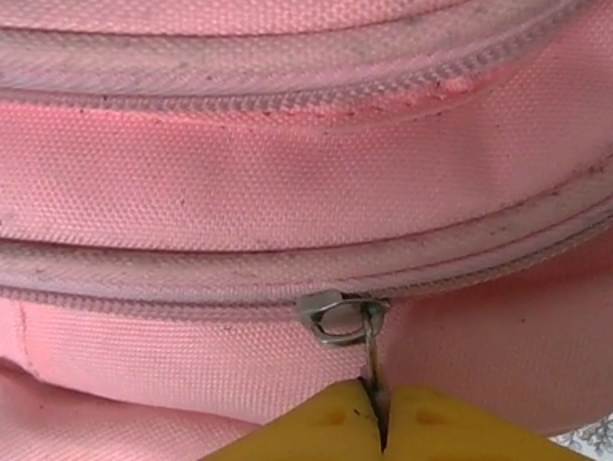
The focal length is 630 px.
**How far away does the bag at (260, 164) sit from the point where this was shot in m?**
0.079

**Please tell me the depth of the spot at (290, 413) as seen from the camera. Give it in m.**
0.083

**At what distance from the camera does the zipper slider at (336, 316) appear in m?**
0.085

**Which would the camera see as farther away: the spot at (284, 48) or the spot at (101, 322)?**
spot at (101, 322)

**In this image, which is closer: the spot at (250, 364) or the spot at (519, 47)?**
spot at (519, 47)

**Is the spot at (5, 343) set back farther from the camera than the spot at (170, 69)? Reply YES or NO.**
YES.

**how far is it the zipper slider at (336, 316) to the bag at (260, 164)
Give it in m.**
0.023

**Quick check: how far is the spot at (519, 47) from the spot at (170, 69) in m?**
0.040

